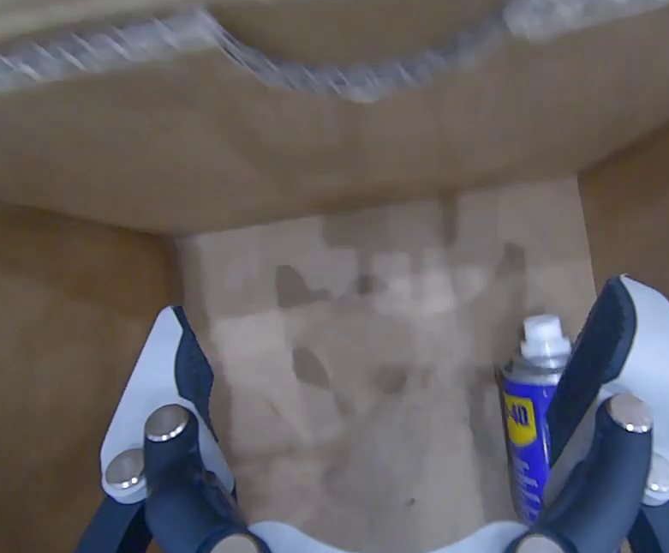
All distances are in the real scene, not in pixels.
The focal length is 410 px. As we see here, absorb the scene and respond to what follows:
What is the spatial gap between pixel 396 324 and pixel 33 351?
14.4cm

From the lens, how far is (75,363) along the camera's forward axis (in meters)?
0.157

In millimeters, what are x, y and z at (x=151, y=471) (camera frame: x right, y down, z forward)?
(-33, 35, 82)

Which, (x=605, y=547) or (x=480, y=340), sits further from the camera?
(x=480, y=340)

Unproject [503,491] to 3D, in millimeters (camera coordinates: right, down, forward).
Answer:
(87, 115, 211)

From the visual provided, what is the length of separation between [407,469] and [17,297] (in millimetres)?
180

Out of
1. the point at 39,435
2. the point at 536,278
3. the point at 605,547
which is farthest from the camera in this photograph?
the point at 536,278

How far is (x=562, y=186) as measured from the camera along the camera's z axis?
204mm

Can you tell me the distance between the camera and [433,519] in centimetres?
21.5

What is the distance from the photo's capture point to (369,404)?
22.0 centimetres

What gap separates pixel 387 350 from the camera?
0.717ft

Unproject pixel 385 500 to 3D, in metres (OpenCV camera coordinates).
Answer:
(0.026, 0.117, 0.219)

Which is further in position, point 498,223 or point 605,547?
point 498,223

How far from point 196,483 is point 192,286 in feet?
0.531

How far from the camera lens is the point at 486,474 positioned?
21.2 centimetres

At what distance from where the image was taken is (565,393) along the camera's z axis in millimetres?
88

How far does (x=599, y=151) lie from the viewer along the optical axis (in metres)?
0.160

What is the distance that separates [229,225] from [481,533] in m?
0.186

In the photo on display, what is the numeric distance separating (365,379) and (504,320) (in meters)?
0.080

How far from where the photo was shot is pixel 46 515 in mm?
134

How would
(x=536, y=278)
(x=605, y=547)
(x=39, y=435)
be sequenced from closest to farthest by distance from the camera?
(x=605, y=547) < (x=39, y=435) < (x=536, y=278)

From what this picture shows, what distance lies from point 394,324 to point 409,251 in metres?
0.039

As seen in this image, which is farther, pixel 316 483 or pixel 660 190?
pixel 316 483
